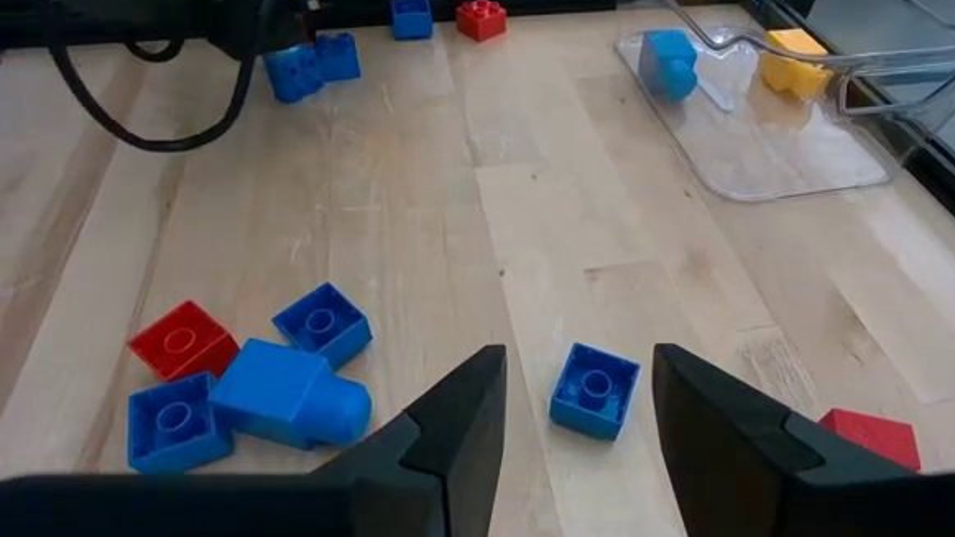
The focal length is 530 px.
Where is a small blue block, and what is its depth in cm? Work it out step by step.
Position in the image: (594, 388)
Opposite edges: (578, 433), (608, 353)
Size in the image = √((608 - 578)² + (433 - 353)²) = 85 px
Physical size ≈ 3.8 cm
Depth = focal length · physical size / size in the image = 530 · 3.8 / 85 = 23.7 cm
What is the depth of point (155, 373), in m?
0.25
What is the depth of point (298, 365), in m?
0.23
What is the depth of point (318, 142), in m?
0.37
